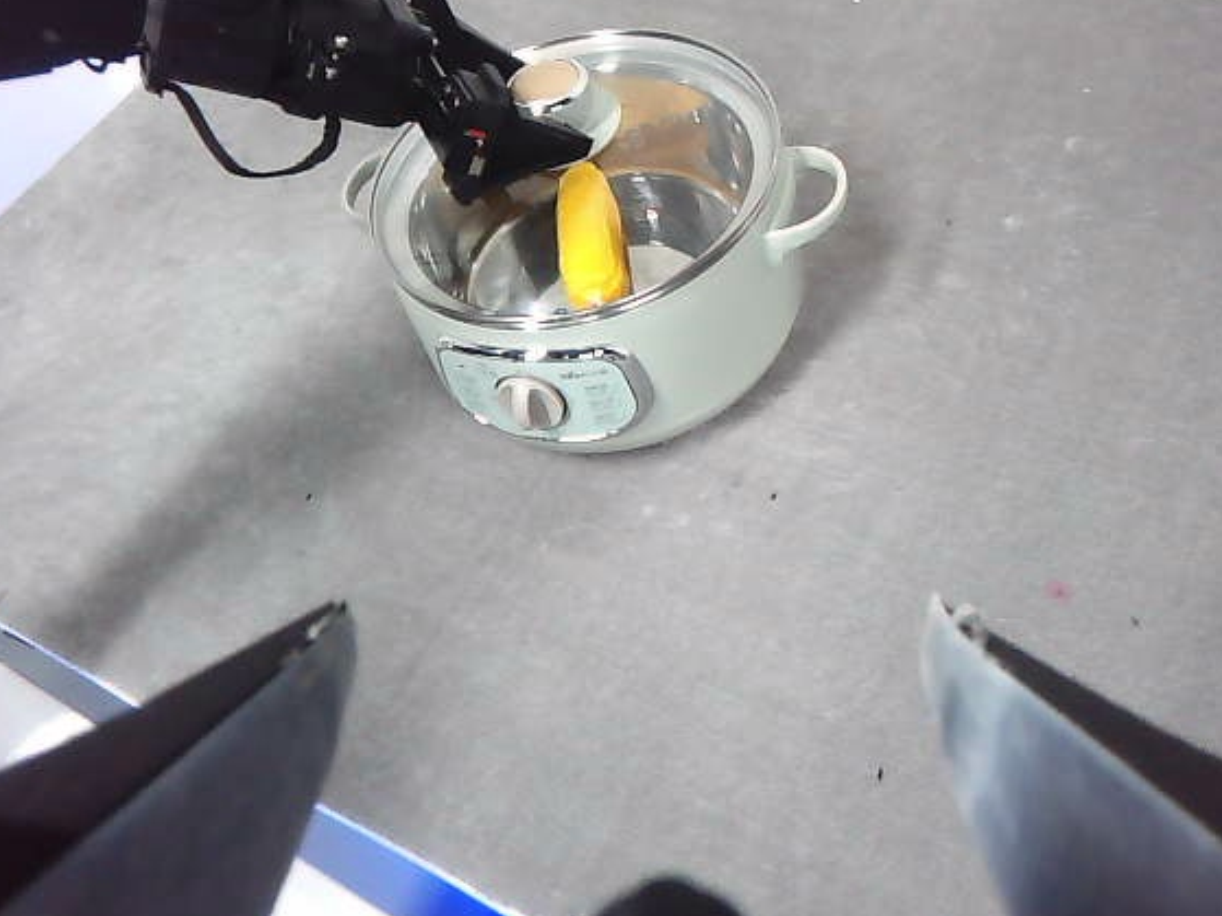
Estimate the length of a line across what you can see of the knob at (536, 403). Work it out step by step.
Real size ≈ 3.6 cm
Opposite edges: (501, 403), (565, 403)
Size in pixels = 565 − 501 = 64 px
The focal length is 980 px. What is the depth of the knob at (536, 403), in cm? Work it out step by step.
Depth = focal length × real size ÷ size in pixels = 980 × 3.6 ÷ 64 = 55.1 cm
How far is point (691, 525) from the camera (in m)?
0.567
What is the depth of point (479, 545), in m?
0.589
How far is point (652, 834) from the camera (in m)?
0.477
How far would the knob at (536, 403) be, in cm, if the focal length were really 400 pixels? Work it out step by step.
Depth = focal length × real size ÷ size in pixels = 400 × 3.6 ÷ 64 = 22.5 cm
